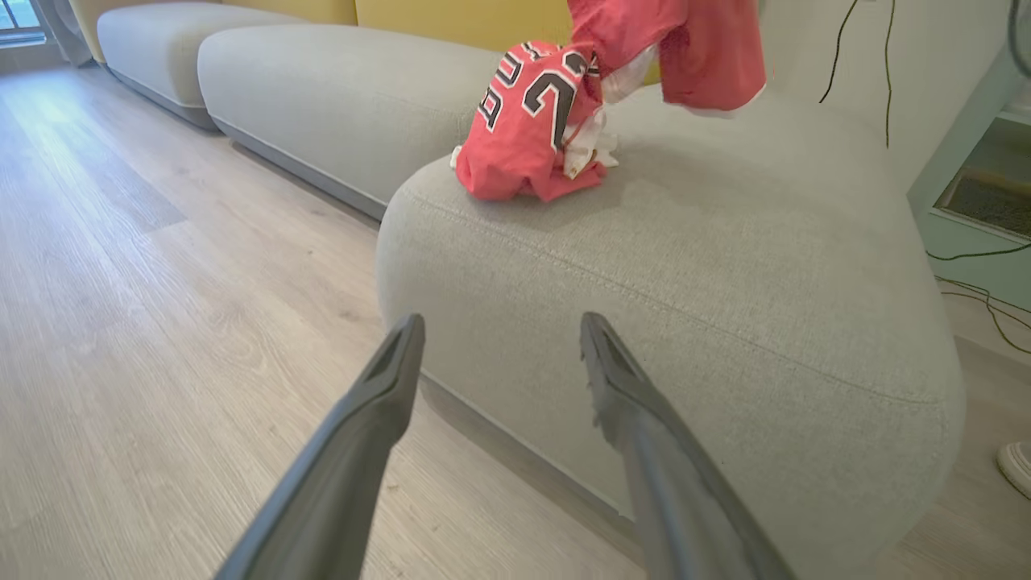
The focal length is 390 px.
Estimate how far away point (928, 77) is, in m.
0.951
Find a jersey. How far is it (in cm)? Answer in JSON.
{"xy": [542, 97], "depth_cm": 31.7}
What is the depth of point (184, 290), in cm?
75.7
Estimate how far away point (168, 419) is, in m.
0.544
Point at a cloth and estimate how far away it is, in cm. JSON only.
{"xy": [703, 31], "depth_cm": 30.4}
